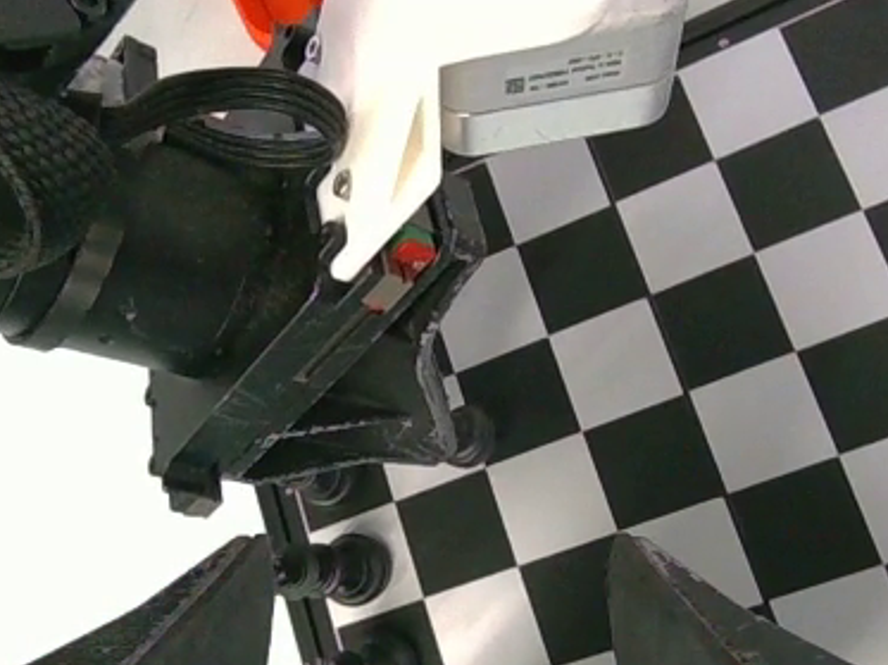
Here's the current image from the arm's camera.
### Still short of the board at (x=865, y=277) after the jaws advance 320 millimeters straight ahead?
No

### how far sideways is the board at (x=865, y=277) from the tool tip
Right: 133 millimeters

